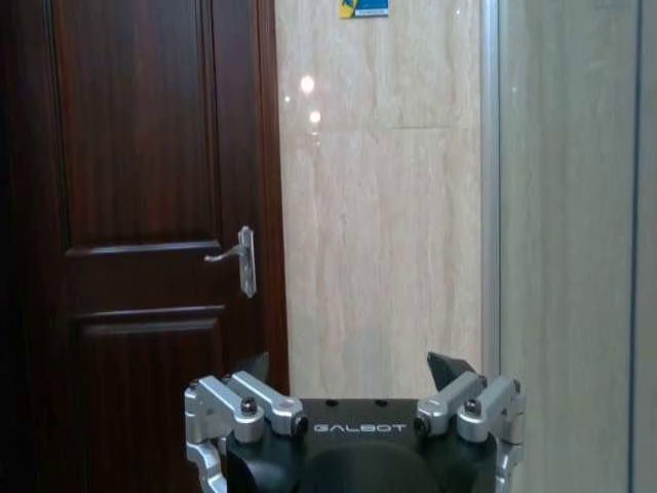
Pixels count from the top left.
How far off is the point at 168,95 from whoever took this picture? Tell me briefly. 91.5 centimetres, roughly.
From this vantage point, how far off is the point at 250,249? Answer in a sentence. It's roughly 92.1 centimetres from the lens.
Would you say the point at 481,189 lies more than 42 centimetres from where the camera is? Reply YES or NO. YES
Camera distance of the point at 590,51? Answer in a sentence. The depth is 54.7 centimetres.
